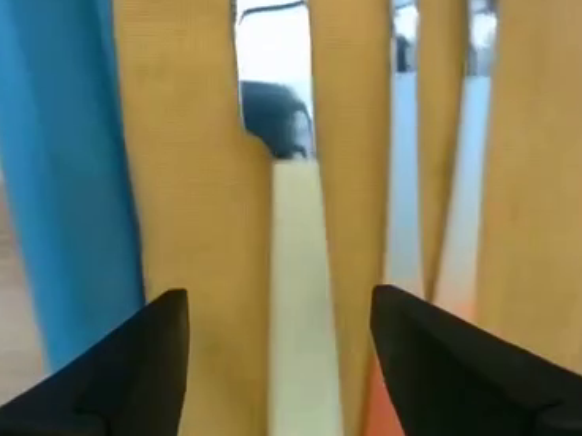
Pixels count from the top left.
- how far away is the knife handle located at 296,383 from the camera in this shot
Measure in centimeters. A rough figure will do.
- 12 cm
- how far away is the napkin located at 177,112 from the camera in this shot
Measure in centimeters. A rough figure will do.
- 11 cm
- how far away is the fork located at 404,68 from the camera in this shot
Measure in centimeters. A rough figure will do.
- 12 cm
- how far away is pixel 163,57 from the camera in this shot
Measure in centimeters. A rough figure will do.
- 11 cm
- how far away is pixel 92,402 from the camera in this shot
Measure in centimeters. A rough figure will do.
- 6 cm
- how far away is pixel 87,259 from the camera in this shot
Measure in centimeters. A rough figure will do.
- 11 cm
- What depth would a depth sensor at the camera report for pixel 381,46, in centimeters? A rough figure will do.
- 12 cm
- Judging by depth only, is pixel 313,379 nearer to the viewer than pixel 27,89? (yes/no)
- no
